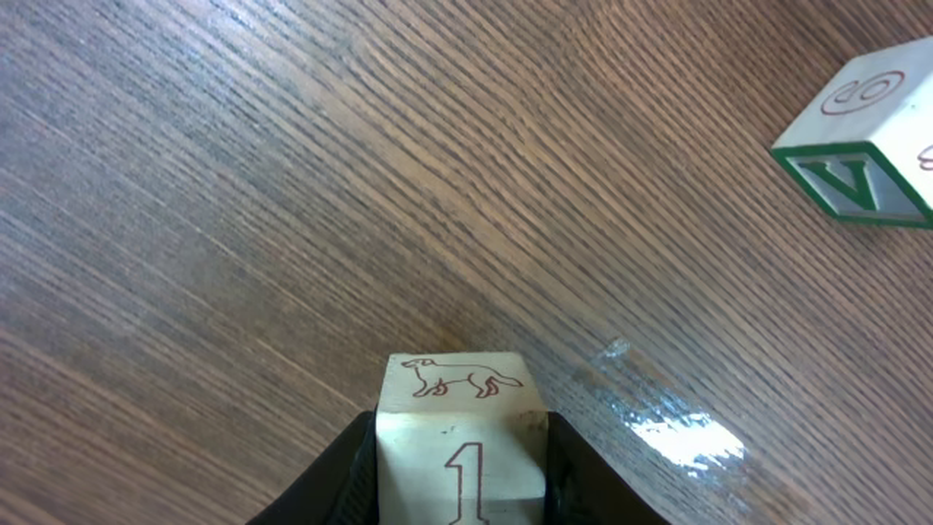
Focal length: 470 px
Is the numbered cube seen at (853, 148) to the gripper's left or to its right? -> Should be right.
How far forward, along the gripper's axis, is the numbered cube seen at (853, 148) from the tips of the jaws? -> 0.03 m from the fingertips.
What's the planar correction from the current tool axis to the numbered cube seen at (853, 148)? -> Go 0.09 m to the right and 0.05 m up.
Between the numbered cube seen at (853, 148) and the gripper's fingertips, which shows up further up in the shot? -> In the shot, the numbered cube seen at (853, 148) appears further up.
